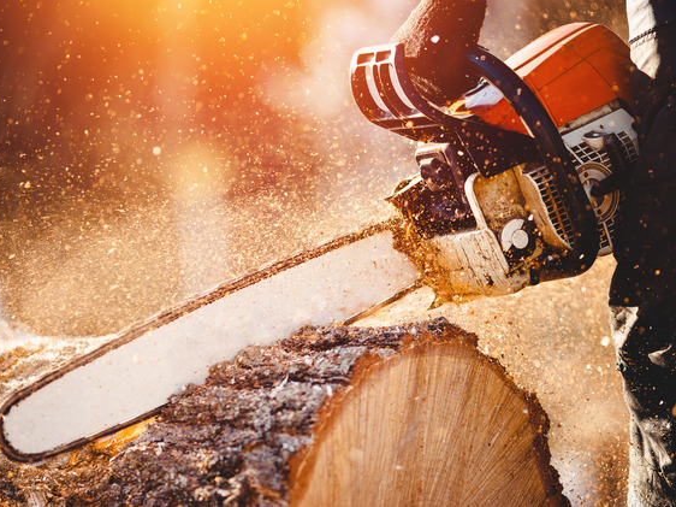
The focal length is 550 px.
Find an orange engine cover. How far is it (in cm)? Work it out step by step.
Pixel: (559, 76)
Opposite edges: (454, 112), (627, 52)
Span in the image = sqrt((627 - 454)^2 + (112 - 52)^2) = 183 px
Real span: about 16.8 cm
Distance = focal length * real span / span in the image = 550 * 16.8 / 183 = 50.5 cm
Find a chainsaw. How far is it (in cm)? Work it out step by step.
Pixel: (443, 230)
Opposite edges: (5, 452), (626, 95)
Span in the image = sqrt((626 - 5)^2 + (452 - 95)^2) = 716 px
Real span: about 64.4 cm
Distance = focal length * real span / span in the image = 550 * 64.4 / 716 = 49.5 cm
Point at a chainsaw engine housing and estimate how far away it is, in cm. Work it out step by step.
Pixel: (507, 161)
Opposite edges: (410, 253), (627, 55)
Span in the image = sqrt((627 - 410)^2 + (253 - 55)^2) = 294 px
Real span: about 25.5 cm
Distance = focal length * real span / span in the image = 550 * 25.5 / 294 = 47.7 cm
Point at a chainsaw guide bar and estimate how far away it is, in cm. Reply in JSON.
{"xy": [200, 342], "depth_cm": 51.7}
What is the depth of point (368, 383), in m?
0.380
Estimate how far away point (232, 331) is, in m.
0.525
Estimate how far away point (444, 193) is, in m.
0.493
